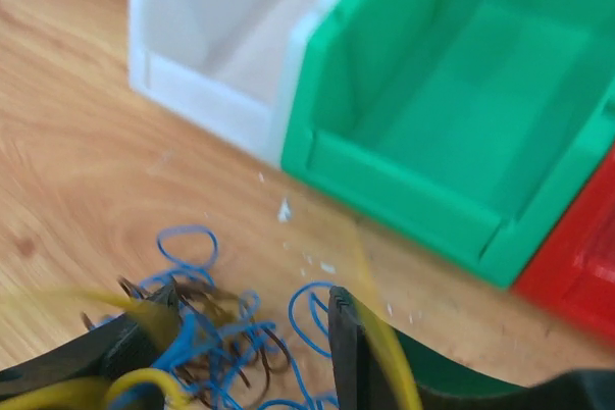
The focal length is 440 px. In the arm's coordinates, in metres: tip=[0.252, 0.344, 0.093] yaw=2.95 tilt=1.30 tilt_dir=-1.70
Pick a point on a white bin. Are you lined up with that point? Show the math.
White bin: at (216, 50)
Where the gripper would land, going straight down: (297, 346)
Gap right in the image: about -0.049 m
Gap up in the image: about 0.200 m
Image right, in the arm's axes = (cos(yaw), sin(yaw)) = (cos(2.95), sin(2.95)) = (-0.982, 0.190)
Image up, in the arm's axes = (-sin(yaw), cos(yaw)) = (-0.190, -0.982)
Move = gap right * image right + gap up * image up = -0.049 * (-0.982, 0.190) + 0.200 * (-0.190, -0.982) = (0.010, -0.206) m
Target = tip + move = (0.252, 0.344) + (0.010, -0.206) = (0.262, 0.138) m
Distance to move = sqrt(0.010^2 + (-0.206)^2) = 0.206 m
Lined up (within 0.02 m)? 0.206 >= 0.02, so no
